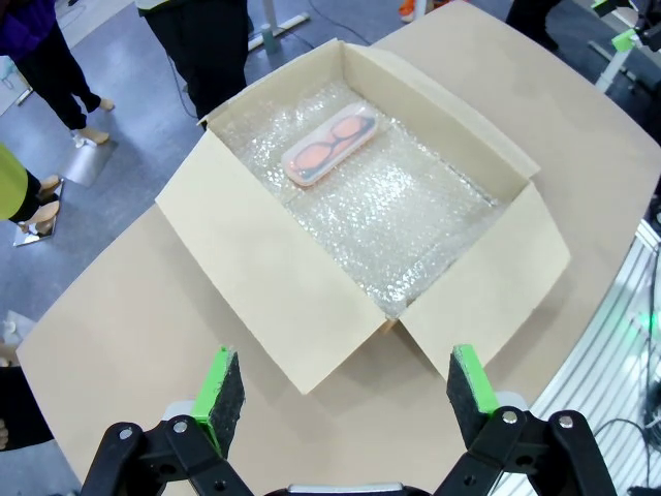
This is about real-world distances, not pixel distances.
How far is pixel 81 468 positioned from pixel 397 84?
753mm

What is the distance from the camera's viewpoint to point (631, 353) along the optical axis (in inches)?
21.79

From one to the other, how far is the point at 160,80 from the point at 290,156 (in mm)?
1886

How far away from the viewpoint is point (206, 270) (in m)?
0.455

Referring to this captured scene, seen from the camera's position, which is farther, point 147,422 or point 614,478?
point 614,478

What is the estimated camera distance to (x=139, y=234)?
0.536 m

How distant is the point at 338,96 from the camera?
58.8cm

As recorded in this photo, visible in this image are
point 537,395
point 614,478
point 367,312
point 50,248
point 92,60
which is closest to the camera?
point 367,312

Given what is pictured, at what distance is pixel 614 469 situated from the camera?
0.479 m

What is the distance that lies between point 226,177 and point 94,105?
73.35 inches

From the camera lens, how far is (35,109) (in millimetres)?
1958

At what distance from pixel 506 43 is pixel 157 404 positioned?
0.926 m

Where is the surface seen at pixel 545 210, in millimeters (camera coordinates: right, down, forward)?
(271, -55, 416)

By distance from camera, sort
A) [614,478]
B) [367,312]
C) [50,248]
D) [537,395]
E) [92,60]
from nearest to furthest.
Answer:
1. [367,312]
2. [537,395]
3. [614,478]
4. [50,248]
5. [92,60]

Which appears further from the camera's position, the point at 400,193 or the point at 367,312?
the point at 400,193

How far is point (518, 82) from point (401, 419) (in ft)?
2.085

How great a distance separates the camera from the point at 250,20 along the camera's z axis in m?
2.032

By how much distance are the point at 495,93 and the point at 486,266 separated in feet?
1.301

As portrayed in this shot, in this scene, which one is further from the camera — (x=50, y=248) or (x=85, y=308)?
(x=50, y=248)

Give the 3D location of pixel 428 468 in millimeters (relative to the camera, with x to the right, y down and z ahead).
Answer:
(122, 268, 405)

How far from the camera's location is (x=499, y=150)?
17.58 inches

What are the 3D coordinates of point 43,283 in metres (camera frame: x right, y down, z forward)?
(-1.433, 0.148, 1.485)

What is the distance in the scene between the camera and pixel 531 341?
450 mm
